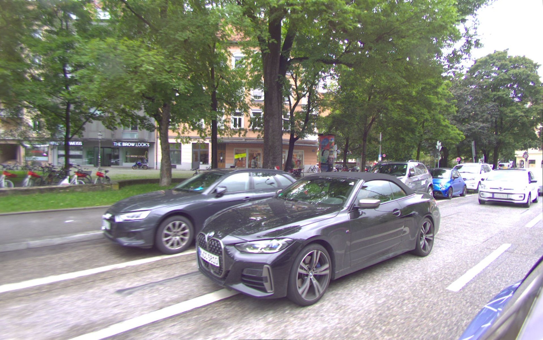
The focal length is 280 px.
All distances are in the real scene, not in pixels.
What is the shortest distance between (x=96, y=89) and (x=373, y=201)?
858cm

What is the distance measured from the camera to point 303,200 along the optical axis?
517 centimetres

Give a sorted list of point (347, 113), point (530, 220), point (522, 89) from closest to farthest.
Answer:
point (530, 220), point (347, 113), point (522, 89)

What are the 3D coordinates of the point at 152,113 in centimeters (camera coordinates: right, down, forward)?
(-531, -233, 1285)

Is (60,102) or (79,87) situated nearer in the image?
(79,87)

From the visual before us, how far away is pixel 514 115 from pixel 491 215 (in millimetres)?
35543

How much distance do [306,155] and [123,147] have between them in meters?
23.9

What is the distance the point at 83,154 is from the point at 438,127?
134ft

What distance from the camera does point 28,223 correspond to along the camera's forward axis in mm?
6066

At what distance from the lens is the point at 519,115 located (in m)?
34.7

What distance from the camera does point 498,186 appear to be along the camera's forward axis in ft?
37.2

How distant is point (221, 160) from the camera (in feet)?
132

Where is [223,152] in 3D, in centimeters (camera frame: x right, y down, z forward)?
(-561, -178, 3551)

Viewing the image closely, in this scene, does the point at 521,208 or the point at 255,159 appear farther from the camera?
the point at 255,159

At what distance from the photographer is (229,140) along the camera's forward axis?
3398cm

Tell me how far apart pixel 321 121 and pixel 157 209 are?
24.4m

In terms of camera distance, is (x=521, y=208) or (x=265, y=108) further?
(x=265, y=108)

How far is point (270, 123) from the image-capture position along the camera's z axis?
45.7ft

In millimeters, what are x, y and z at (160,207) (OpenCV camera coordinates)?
(-1787, 651, 4675)

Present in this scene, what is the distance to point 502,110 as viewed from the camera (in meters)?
36.4

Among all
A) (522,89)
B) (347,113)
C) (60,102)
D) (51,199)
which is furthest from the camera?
(522,89)

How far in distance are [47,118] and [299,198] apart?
664 inches

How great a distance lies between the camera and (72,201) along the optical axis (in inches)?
328
